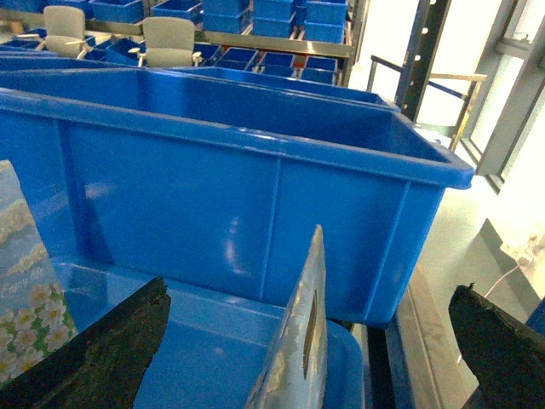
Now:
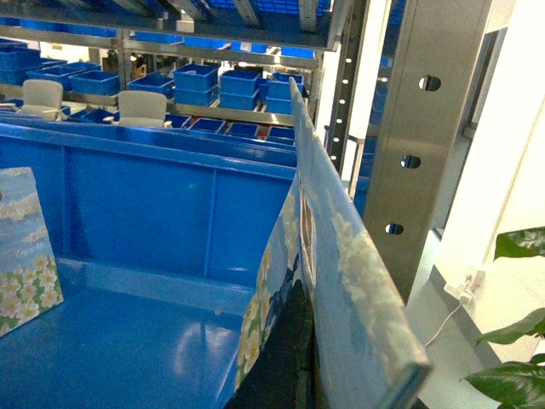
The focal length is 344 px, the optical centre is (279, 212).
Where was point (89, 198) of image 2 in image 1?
[101, 190]
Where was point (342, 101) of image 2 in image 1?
[425, 30]
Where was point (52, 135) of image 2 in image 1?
[39, 102]
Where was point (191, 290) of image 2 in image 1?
[242, 318]
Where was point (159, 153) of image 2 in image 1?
[194, 131]
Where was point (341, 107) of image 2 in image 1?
[424, 39]
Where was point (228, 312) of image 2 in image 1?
hidden
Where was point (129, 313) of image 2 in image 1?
[163, 353]
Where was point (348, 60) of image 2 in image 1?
out of view
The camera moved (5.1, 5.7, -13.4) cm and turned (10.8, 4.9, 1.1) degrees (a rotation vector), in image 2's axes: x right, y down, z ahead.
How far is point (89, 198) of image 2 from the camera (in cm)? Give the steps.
Match in image 1: (101, 190)
Lens distortion: small
With the camera's turn undone = (101, 190) rotated by (-10.8, -4.9, -1.1) degrees = (61, 260)
Disparity in y = 260 - 198 = 62 px
Pixels from centre = 260 - 212 = 48 px
Depth = (focal length · move down - pixels from centre · move ahead) / disparity = (344 · 5.7 - 48 · (-13.4)) / 62 = (1960.8 - (-643.2)) / 62 = 2604 / 62 = 42.0 cm
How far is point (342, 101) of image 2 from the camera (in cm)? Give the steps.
Match in image 1: (425, 30)
Lens distortion: small
With the camera's turn undone = (425, 30) rotated by (-10.8, -4.9, -1.1) degrees = (379, 108)
Disparity in x = 379 - 342 = 37 px
Pixels from centre = 379 - 279 = 100 px
Depth = (focal length · move right - pixels from centre · move ahead) / disparity = (344 · 5.1 - 100 · (-13.4)) / 37 = (1754.4 - (-1340)) / 37 = 3094.4 / 37 = 83.6 cm
